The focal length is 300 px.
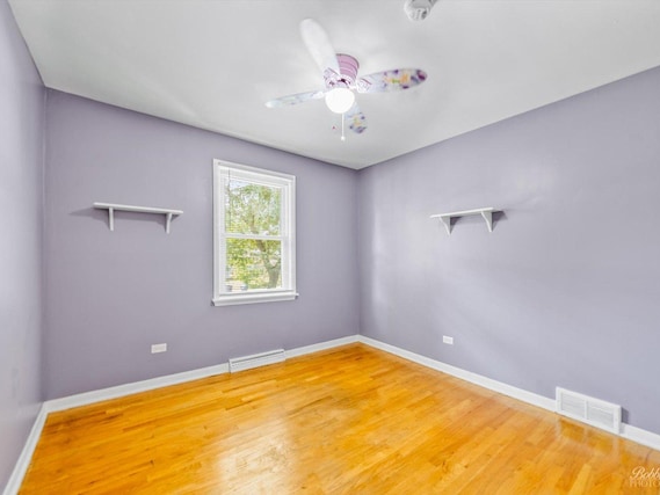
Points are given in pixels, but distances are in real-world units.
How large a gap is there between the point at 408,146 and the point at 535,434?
3.13m

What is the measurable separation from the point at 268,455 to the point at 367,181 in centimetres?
366

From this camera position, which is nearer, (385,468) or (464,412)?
(385,468)

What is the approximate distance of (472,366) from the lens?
3.17m

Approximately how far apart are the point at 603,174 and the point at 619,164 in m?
0.11

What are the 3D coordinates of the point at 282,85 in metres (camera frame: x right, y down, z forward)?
(-0.38, -1.31, 2.39)

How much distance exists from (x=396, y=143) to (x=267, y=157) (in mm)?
1616

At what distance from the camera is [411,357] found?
3.83 metres

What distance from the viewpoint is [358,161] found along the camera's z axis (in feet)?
14.2

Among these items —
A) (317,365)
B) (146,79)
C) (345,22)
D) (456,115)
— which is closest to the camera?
(345,22)

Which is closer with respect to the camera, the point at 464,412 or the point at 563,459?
the point at 563,459

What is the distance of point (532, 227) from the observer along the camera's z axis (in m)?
2.75

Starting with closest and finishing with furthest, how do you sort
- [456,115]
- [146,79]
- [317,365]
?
[146,79]
[456,115]
[317,365]

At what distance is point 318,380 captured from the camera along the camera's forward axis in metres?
3.16

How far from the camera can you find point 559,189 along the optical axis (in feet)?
8.46

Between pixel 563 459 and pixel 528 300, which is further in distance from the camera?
pixel 528 300

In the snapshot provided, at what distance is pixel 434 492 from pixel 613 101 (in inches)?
122

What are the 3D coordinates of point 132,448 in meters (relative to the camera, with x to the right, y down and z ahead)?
(-1.37, 1.40, 2.07)

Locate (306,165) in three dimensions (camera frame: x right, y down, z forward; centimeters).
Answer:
(-32, -115, 414)

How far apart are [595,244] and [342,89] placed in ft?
7.69

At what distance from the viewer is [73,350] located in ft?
8.46

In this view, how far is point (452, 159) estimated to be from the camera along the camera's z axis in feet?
11.2

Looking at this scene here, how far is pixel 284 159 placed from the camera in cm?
393
